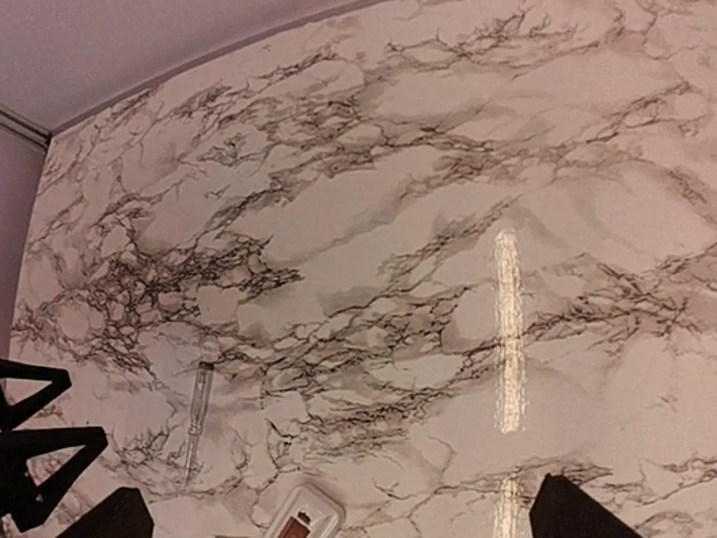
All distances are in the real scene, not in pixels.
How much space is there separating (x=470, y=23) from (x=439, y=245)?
0.796 ft

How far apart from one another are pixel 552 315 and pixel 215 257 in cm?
32.9

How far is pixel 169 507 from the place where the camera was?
16.24 inches

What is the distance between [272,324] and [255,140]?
206 mm

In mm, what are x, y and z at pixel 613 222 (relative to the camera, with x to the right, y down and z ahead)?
(202, -38, 334)

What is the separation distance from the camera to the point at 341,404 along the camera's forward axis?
1.240 feet

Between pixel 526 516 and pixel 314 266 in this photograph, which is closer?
pixel 526 516

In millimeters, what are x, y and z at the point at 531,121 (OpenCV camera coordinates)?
(153, -129, 380)

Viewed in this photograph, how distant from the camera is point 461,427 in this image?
0.338 meters

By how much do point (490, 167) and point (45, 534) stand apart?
717mm

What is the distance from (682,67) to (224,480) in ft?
1.896

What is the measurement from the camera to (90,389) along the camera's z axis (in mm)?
498

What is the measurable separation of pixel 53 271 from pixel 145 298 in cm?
23.2

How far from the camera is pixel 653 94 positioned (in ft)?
1.122

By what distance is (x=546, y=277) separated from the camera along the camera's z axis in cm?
34.3

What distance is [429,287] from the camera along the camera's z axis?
37.7cm

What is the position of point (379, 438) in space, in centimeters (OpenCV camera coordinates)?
(1.8, 13.5, 35.8)

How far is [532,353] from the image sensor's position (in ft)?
1.092

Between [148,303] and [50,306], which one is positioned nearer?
[148,303]

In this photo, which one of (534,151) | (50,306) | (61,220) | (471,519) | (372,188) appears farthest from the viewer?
(61,220)

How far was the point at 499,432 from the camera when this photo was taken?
326 mm

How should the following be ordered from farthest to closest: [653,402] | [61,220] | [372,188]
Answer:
[61,220]
[372,188]
[653,402]

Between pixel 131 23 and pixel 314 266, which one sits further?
pixel 131 23
